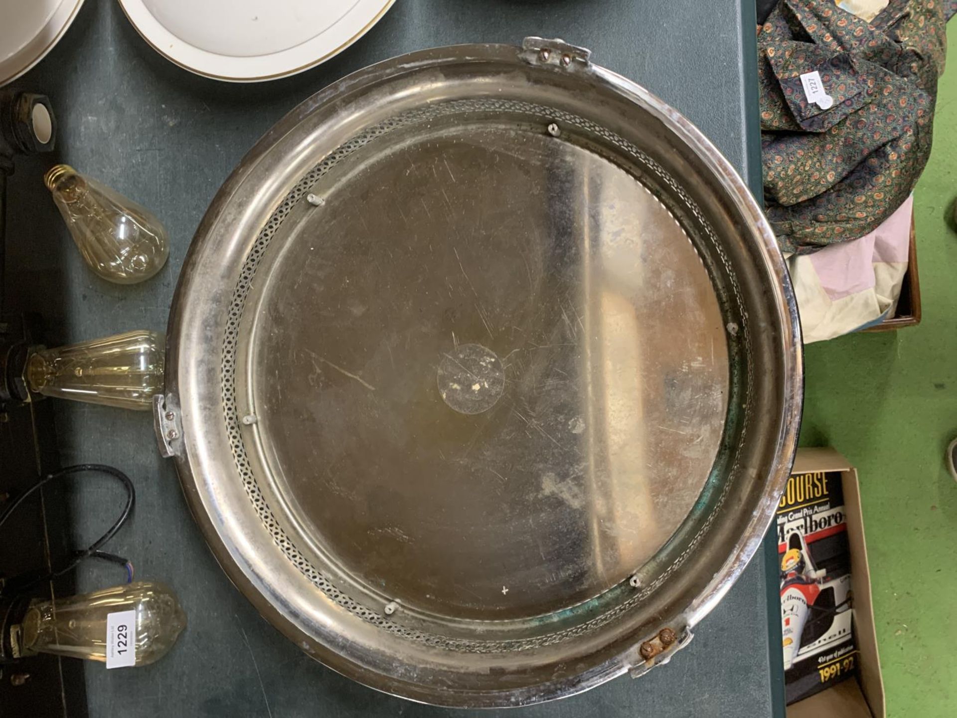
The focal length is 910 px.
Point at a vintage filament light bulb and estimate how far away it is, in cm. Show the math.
Pixel: (103, 625)
Endpoints: (10, 634), (184, 618)
Span in pixels = √((184 - 10)² + (634 - 618)²) = 175 px
Actual span ≈ 14.5 cm
Depth = focal length × actual span / span in pixels = 910 × 14.5 / 175 = 75.4 cm
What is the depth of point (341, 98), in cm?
67.6
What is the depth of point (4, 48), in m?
0.73
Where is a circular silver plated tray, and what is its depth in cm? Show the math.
Pixel: (482, 373)
Endpoints: (478, 704), (487, 48)
Span in pixels = √((487 - 478)² + (704 - 48)²) = 656 px
Actual span ≈ 50.3 cm
Depth = focal length × actual span / span in pixels = 910 × 50.3 / 656 = 69.8 cm
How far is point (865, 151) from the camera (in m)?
0.88
